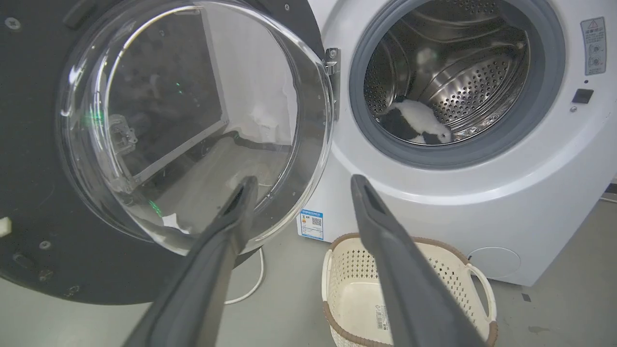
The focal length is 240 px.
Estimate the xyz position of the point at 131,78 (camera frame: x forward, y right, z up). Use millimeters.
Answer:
(204, -156, 80)

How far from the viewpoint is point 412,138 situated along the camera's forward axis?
65.3 centimetres

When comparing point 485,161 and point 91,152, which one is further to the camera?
point 485,161

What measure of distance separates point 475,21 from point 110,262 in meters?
0.861

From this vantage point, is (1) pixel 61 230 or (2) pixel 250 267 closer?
(1) pixel 61 230

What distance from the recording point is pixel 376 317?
53.7cm

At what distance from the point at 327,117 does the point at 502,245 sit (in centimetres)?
51.1

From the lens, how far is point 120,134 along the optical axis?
20.5cm

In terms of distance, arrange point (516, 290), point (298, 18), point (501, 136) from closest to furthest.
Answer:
point (298, 18) → point (501, 136) → point (516, 290)

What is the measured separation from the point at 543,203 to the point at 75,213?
0.704m

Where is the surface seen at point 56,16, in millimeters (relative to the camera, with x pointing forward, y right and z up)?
(160, -186, 114)

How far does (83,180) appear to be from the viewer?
0.199 metres

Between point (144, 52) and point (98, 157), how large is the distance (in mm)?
100

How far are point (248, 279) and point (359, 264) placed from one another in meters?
0.308

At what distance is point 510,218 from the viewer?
0.470m

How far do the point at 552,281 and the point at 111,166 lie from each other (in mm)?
947

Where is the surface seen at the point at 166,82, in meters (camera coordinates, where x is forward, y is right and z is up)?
(0.229, -0.139, 0.086)

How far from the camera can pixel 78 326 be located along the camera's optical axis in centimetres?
55.8

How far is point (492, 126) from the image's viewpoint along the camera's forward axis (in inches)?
17.64

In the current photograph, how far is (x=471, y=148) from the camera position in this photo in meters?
0.459

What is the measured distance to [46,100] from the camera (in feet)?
0.556

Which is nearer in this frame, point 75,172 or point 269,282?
point 75,172

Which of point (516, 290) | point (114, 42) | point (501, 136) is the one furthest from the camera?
point (516, 290)
